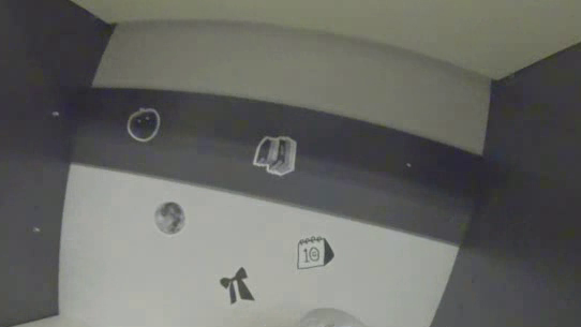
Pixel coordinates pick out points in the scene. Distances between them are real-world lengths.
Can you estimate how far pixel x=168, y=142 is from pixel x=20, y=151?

17.5 centimeters.

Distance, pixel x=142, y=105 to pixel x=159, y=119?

3.4 centimeters.

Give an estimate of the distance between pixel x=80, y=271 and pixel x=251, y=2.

43.1 centimeters.

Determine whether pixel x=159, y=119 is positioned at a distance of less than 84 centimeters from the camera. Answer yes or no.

Yes.

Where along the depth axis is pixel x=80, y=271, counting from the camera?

37.2 centimeters.

